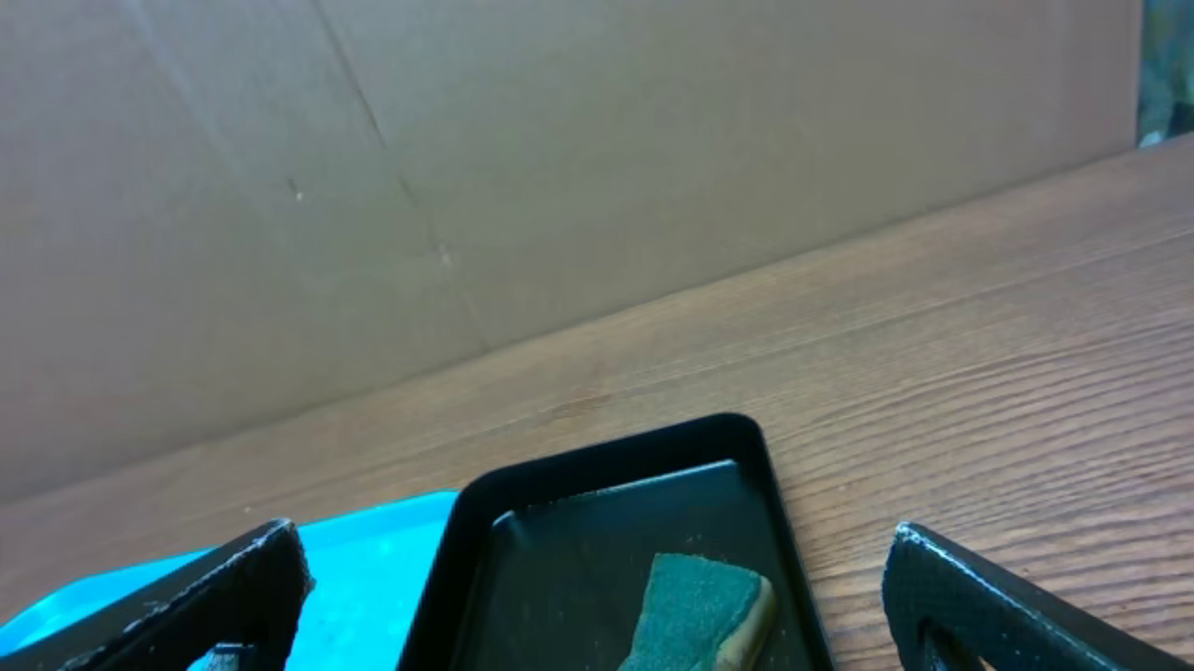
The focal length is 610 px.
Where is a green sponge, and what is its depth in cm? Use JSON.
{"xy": [706, 616], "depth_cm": 25.1}
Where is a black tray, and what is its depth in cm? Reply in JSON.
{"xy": [566, 520], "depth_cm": 36.7}
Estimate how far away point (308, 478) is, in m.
0.547
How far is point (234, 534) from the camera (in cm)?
50.7
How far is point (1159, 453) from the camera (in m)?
0.280
